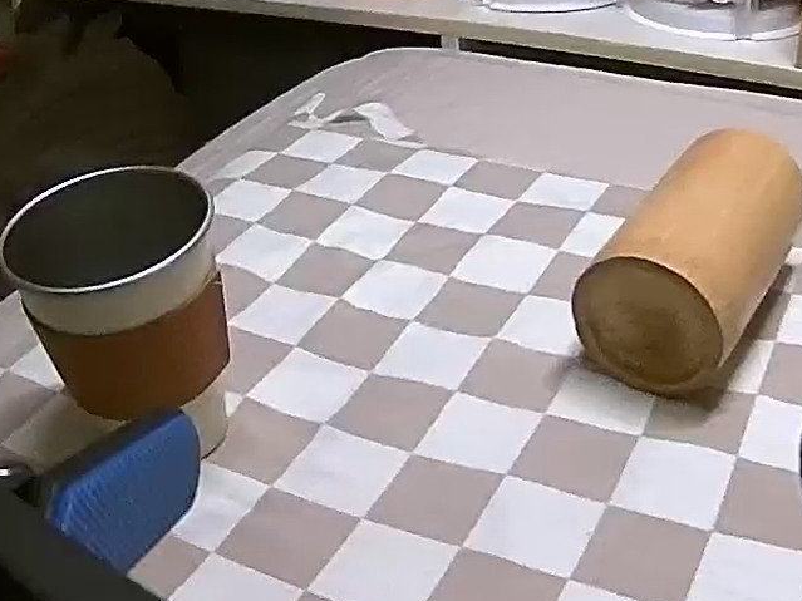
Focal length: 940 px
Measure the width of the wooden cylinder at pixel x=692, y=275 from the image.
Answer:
6.6 centimeters
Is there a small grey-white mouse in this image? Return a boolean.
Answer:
False
